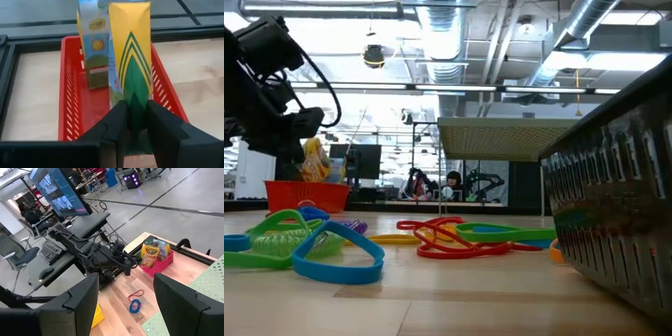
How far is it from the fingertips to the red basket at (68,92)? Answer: around 3.6 inches
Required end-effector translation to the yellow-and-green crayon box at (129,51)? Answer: left by 0.2 inches, up by 1.5 inches, back by 0.1 inches
